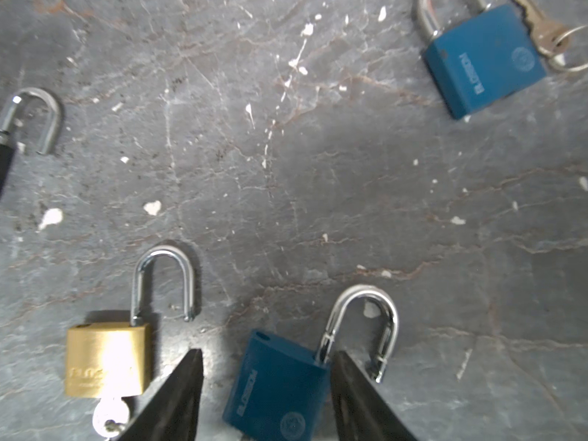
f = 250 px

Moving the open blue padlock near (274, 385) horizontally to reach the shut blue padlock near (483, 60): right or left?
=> right
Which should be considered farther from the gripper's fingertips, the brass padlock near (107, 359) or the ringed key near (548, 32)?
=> ringed key
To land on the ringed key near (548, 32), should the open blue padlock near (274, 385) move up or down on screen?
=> up
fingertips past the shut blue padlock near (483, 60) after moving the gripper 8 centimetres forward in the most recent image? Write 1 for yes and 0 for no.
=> 1
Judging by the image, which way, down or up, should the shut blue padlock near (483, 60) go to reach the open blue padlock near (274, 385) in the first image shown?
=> down
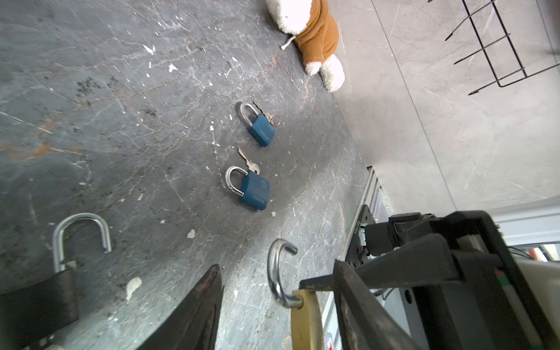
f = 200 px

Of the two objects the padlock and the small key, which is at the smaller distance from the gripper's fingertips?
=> padlock
